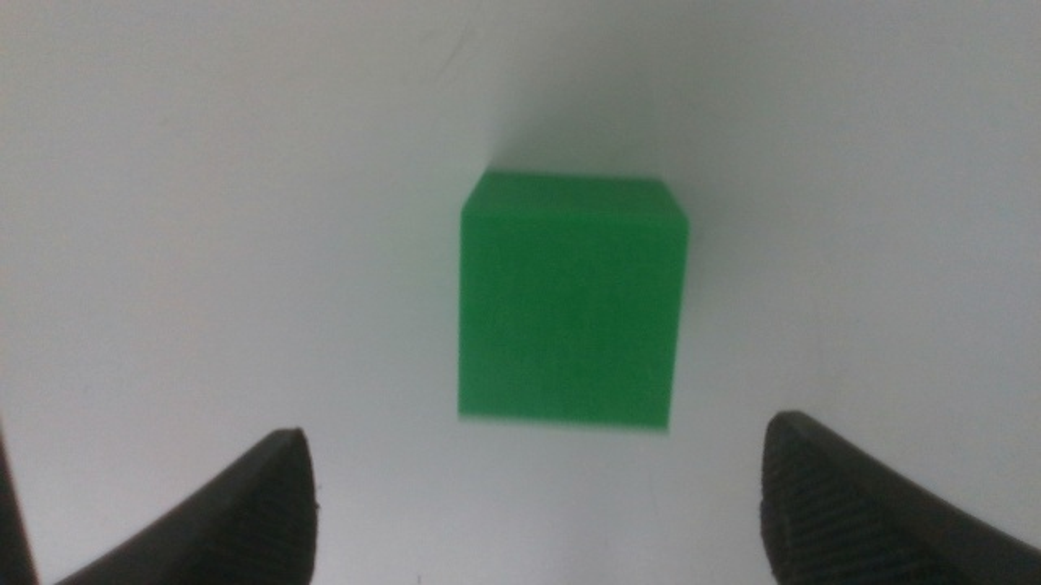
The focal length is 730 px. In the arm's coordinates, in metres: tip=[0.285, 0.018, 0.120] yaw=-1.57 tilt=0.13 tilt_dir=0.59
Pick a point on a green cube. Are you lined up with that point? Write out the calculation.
Green cube: pixel (573, 238)
Spot straight below the gripper: (558, 372)
Offset right in the image ≈ 0.004 m
Offset up in the image ≈ 0.030 m
Image right, in the arm's axes = (cos(yaw), sin(yaw)) = (cos(-1.57), sin(-1.57)) = (0.001, -1.000)
Image up, in the arm's axes = (-sin(yaw), cos(yaw)) = (1.000, 0.001)
Move = offset right × image right + offset up × image up = 0.004 × (0.001, -1.000) + 0.030 × (1.000, 0.001) = (0.030, -0.004) m
Goal = tip + move = (0.285, 0.018) + (0.030, -0.004) = (0.315, 0.014) m
Distance to move = √(0.030² + (-0.004)²) = 0.030 m
Lined up (within 0.02 m)? 0.030 ≥ 0.02, so no
